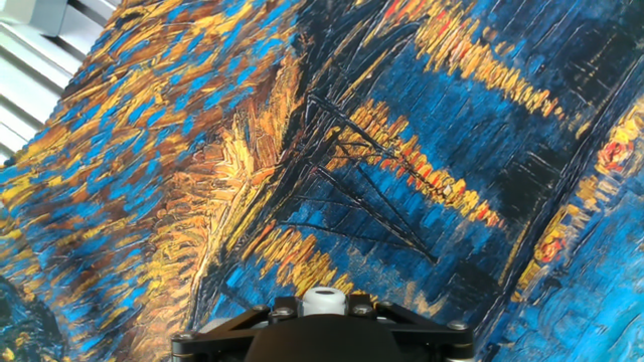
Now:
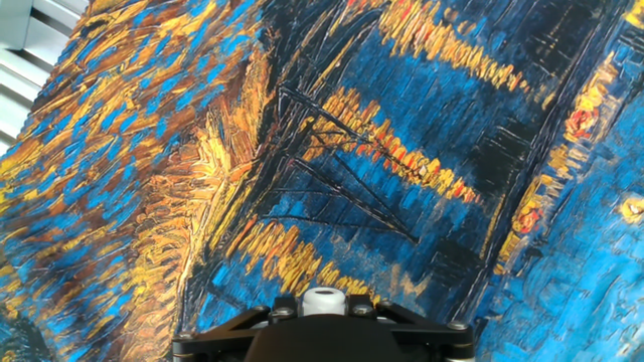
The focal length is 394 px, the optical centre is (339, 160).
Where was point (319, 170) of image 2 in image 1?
[341, 181]
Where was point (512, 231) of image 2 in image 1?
[533, 260]
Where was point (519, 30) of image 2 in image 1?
[559, 55]
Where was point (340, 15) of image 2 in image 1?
[376, 26]
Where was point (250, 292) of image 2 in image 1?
[262, 296]
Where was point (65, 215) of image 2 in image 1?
[87, 204]
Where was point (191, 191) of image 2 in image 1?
[213, 191]
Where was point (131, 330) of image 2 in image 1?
[143, 323]
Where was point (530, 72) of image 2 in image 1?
[566, 99]
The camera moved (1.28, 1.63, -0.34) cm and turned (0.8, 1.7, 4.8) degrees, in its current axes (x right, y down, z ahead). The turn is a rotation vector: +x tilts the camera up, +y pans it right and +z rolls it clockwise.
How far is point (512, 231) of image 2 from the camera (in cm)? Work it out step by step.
Same point in image 1: (533, 260)
Lens distortion: small
Without the rotation = (533, 260) rotated by (-0.8, -1.7, -4.8) degrees = (527, 248)
Shift in y = 248 - 231 = 17 px
Pixels from centre = 248 - 160 = 88 px
Depth = (focal length * move down - pixels from centre * move ahead) / shift = (394 * 1.63 - 88 * (-0.34)) / 17 = (642.22 - (-29.92)) / 17 = 672.14 / 17 = 39.5 cm
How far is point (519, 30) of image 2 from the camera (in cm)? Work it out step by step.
Same point in image 1: (559, 55)
Lens distortion: too large to triangulate
Depth ~ 39.4 cm
